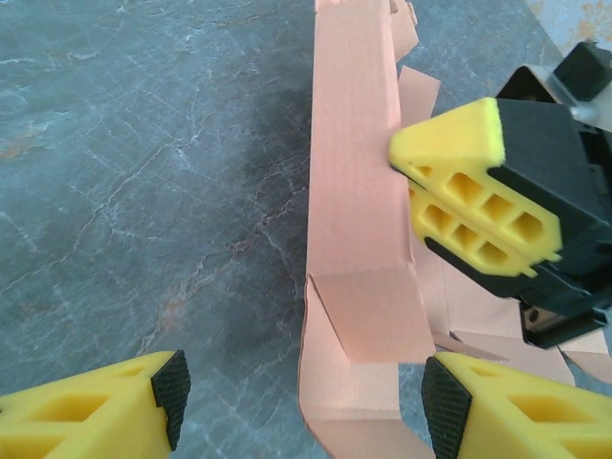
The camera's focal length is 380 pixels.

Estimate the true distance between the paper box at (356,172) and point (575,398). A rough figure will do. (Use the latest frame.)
9 cm.
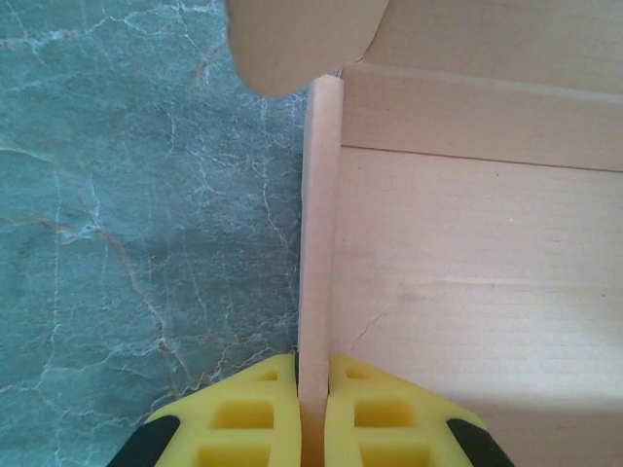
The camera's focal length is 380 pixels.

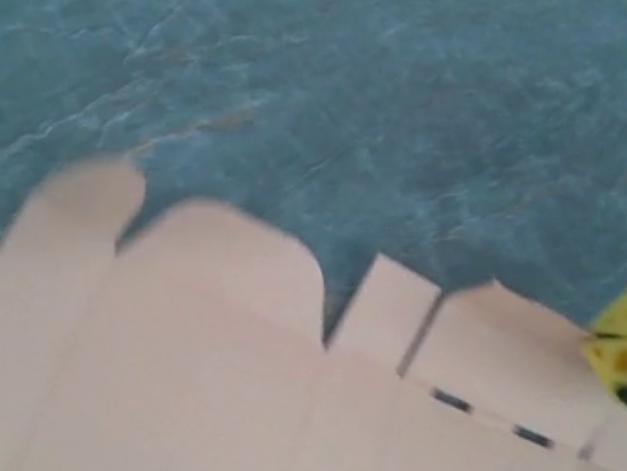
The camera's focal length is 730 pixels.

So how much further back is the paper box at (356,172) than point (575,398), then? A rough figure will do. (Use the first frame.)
7 cm.
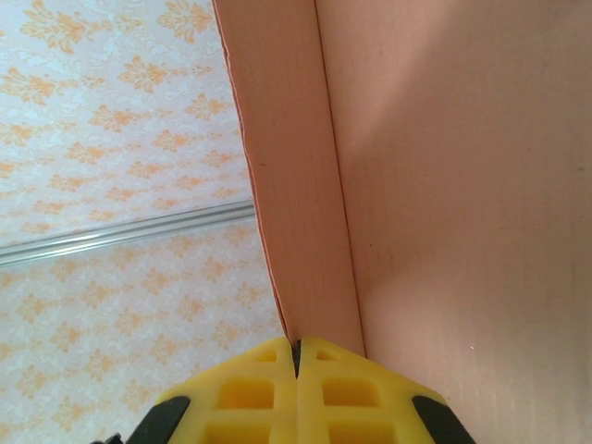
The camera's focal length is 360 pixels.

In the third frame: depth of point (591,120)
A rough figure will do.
46 cm.
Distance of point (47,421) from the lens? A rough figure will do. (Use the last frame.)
67 cm.
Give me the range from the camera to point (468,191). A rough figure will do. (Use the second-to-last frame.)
40 cm.
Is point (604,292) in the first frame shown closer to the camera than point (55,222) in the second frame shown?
No.
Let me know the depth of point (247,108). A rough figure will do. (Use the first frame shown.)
23 cm.
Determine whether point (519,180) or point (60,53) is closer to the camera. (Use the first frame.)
Point (519,180).
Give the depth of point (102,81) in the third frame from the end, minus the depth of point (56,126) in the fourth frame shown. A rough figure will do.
-36 cm.
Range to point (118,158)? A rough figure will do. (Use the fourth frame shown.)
56 cm.
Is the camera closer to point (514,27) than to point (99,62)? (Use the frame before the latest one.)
No.
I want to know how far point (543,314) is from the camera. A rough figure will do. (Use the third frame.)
39 cm.
